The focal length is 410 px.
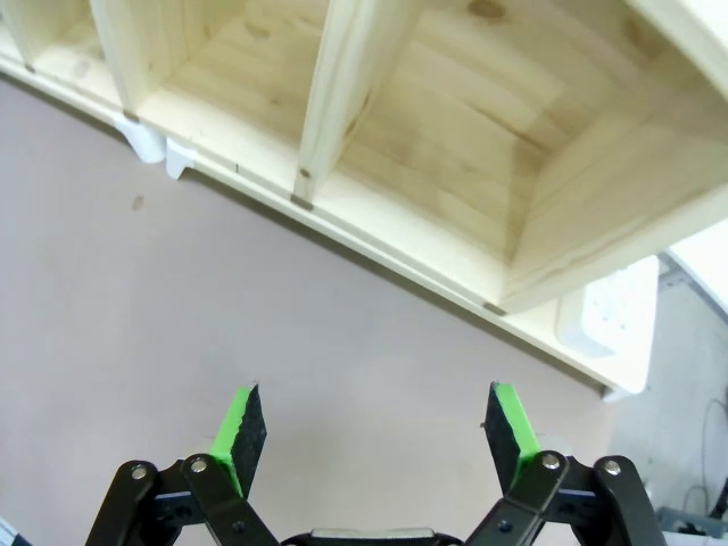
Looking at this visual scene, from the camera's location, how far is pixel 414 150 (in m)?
0.366

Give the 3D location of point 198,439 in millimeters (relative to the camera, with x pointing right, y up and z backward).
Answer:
(-142, -134, -315)

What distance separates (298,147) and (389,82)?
12.3 cm

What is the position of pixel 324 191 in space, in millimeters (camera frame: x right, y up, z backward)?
(-33, 74, -330)

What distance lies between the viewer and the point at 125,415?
30.4 centimetres

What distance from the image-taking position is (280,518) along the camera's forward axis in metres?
0.313

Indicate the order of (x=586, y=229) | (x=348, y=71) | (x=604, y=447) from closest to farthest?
1. (x=348, y=71)
2. (x=586, y=229)
3. (x=604, y=447)

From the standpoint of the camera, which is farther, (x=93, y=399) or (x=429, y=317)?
(x=429, y=317)

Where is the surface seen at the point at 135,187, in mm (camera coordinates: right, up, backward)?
(-229, 95, -361)

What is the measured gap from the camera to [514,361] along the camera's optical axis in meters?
0.406

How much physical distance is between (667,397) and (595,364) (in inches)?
69.08

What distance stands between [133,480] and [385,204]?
0.952 ft

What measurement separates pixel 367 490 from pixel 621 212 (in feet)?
0.992

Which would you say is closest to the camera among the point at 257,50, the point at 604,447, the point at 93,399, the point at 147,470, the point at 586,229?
the point at 147,470

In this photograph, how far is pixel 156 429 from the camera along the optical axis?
1.011ft

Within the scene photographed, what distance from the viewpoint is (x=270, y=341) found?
0.355 metres

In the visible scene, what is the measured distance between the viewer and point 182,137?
318 mm

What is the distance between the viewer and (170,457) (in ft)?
0.998

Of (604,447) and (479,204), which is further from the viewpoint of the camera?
(604,447)

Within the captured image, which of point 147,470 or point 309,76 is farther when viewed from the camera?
point 309,76

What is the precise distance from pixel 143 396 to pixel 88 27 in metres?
0.405

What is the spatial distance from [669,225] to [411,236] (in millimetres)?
206

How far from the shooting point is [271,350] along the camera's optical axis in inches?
13.88
